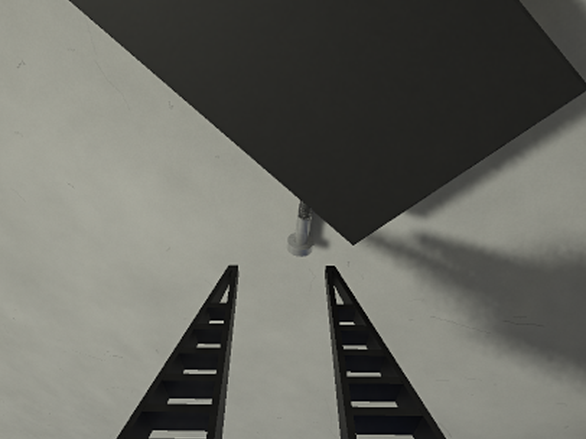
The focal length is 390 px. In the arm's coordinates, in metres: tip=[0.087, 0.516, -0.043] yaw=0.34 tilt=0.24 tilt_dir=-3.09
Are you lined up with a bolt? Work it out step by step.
Bolt: pixel (302, 238)
Where the gripper would land: (300, 213)
Gap right in the image ~ 0.001 m
Gap up in the image ~ -0.012 m
Image right, in the arm's axes = (cos(yaw), sin(yaw)) = (cos(0.34), sin(0.34)) = (0.943, 0.333)
Image up, in the arm's axes = (-sin(yaw), cos(yaw)) = (-0.333, 0.943)
Move = gap right * image right + gap up * image up = 0.001 * (0.943, 0.333) + (-0.012) * (-0.333, 0.943) = (0.005, -0.011) m
New position = tip + move = (0.087, 0.516) + (0.005, -0.011) = (0.092, 0.505) m
Length of the move = sqrt(0.005**2 + (-0.011)**2) = 0.012 m
Lined up (within 0.02 m)? 0.012 < 0.02, so yes
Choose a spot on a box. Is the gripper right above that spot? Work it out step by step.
Box: pixel (306, 23)
Where the gripper would land: (300, 213)
Gap right in the image ~ 0.004 m
Gap up in the image ~ 0.073 m
Image right, in the arm's axes = (cos(yaw), sin(yaw)) = (cos(0.34), sin(0.34)) = (0.943, 0.333)
Image up, in the arm's axes = (-sin(yaw), cos(yaw)) = (-0.333, 0.943)
Move = gap right * image right + gap up * image up = 0.004 * (0.943, 0.333) + 0.073 * (-0.333, 0.943) = (-0.021, 0.070) m
New position = tip + move = (0.087, 0.516) + (-0.021, 0.070) = (0.066, 0.586) m
Length of the move = sqrt((-0.021)**2 + 0.070**2) = 0.073 m
Lined up (within 0.02 m)? 0.073 >= 0.02, so no
